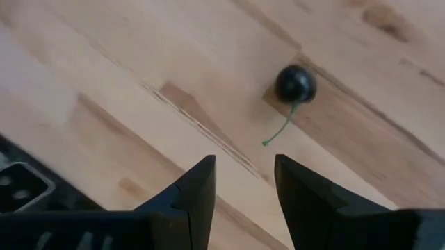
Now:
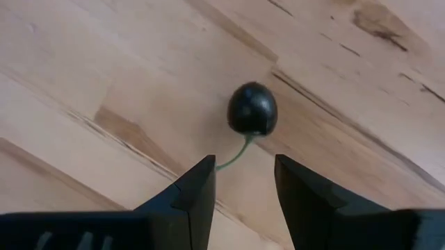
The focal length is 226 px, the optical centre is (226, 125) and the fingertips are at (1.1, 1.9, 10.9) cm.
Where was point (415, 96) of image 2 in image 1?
[415, 78]
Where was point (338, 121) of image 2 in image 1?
[350, 98]
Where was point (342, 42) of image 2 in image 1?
[353, 35]
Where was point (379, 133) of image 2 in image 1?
[384, 110]
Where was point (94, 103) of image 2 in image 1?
[161, 78]
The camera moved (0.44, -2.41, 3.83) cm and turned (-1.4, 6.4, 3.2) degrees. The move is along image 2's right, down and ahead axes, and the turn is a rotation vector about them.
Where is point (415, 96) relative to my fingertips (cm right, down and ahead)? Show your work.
Same point in image 1: (415, 78)
Lens distortion: small
Corrected for the turn = (415, 78) rotated by (1.4, -6.4, -3.2) degrees = (374, 67)
Shift in x = 374 - 415 = -41 px
Pixels from centre = 374 - 226 = 148 px
Depth = (focal length · move right - pixels from centre · move ahead) / shift = (226 · 0.44 - 148 · 3.83) / (-41) = (99.44 - 566.84) / (-41) = -467.4 / (-41) = 11.4 cm
Right of the camera ≈ 9.7 cm
Down from the camera ≈ -1.5 cm
From the fingertips = (right, down, depth) - fingertips = (9.7, -1.5, 11.4) - (1.1, 1.9, 10.9) = (8.6, -3.4, 0.5) cm
Between the fingers? no
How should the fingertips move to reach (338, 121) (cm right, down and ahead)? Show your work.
Same point in image 1: (350, 98)
Lens distortion: small
Corrected for the turn = (350, 98) rotated by (1.4, -6.4, -3.2) degrees = (318, 88)
Shift in y = 88 - 121 = -33 px
Pixels from centre = 88 - 125 = -37 px
Depth = (focal length · move down - pixels from centre · move ahead) / shift = (226 · (-2.41) - (-37) · 3.83) / (-33) = (-544.66 - (-141.71)) / (-33) = -402.95 / (-33) = 12.2 cm
Right of the camera = (x - centre x) · depth / focal length = (338 - 226) · 12.2 / 226 = 6.0 cm
Down from the camera = (y - centre y) · depth / focal length = (121 - 125) · 12.2 / 226 = -0.2 cm
From the fingertips = (right, down, depth) - fingertips = (6.0, -0.2, 12.2) - (1.1, 1.9, 10.9) = (4.9, -2.1, 1.3) cm
Between the fingers? no
